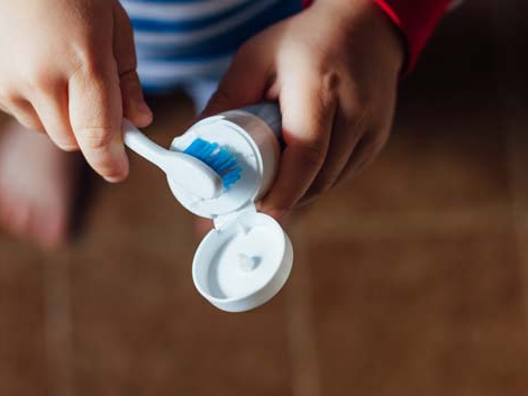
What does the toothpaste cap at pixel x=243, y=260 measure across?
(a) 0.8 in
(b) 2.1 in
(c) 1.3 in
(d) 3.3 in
c
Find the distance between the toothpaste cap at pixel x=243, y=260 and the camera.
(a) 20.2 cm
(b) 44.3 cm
b
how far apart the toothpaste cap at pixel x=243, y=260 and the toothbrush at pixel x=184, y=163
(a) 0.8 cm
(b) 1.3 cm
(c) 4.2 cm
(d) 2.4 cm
c
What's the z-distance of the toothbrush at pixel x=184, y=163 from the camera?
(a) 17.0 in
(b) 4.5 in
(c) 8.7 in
a
